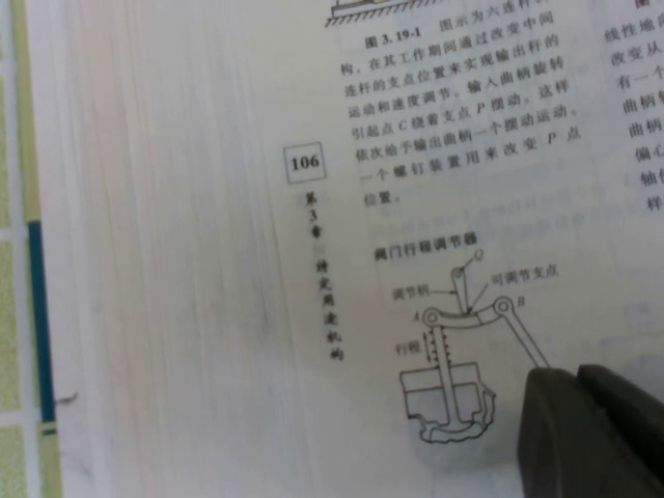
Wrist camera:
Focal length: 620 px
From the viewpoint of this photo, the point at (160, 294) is 16.3 centimeters away.
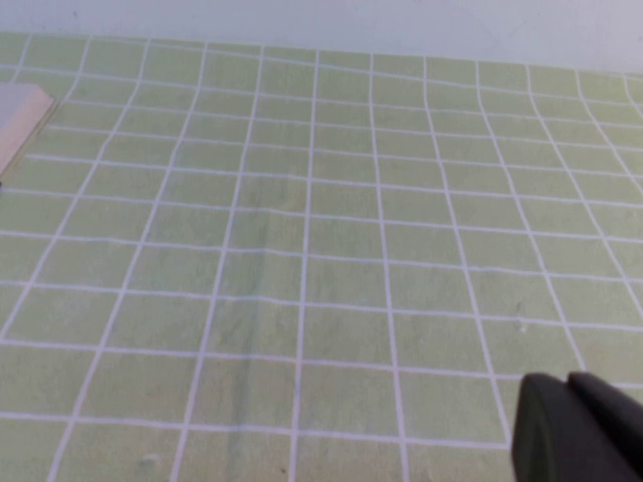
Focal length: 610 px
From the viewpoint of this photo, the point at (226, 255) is 35.2 centimeters away.
